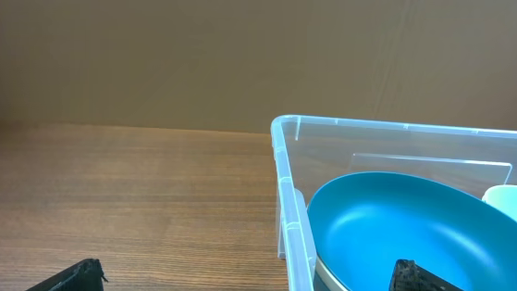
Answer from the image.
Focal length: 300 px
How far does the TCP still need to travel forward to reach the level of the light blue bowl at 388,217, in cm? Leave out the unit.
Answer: 20.9
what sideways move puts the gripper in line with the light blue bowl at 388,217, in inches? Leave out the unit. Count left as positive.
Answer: -6.2
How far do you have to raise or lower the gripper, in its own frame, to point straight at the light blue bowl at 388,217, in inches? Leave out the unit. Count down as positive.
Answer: 5.0
